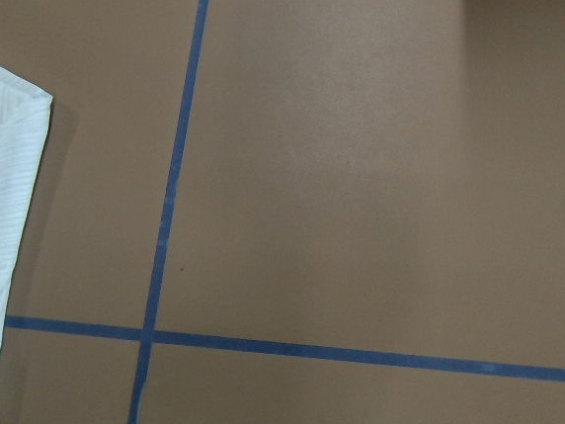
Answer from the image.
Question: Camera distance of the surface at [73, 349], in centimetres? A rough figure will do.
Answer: 39

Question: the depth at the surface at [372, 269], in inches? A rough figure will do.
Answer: 15

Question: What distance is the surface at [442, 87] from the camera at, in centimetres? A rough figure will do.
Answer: 42

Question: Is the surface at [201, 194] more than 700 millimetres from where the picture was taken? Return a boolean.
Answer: false

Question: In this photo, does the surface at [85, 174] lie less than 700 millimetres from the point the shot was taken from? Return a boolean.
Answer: true

